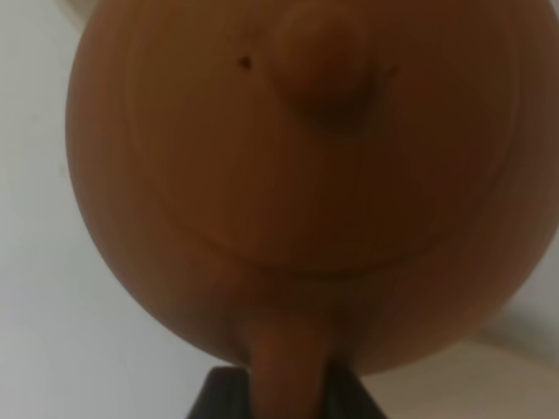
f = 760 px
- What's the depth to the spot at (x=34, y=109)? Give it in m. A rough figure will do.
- approx. 0.23 m
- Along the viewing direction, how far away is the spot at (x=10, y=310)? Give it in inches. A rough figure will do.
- approx. 10 in
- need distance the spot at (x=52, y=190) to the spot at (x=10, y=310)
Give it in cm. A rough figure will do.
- approx. 5 cm
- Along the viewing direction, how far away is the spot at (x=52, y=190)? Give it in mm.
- approx. 236 mm
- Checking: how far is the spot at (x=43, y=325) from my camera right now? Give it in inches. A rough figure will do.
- approx. 10 in
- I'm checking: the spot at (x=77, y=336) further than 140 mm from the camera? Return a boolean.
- true
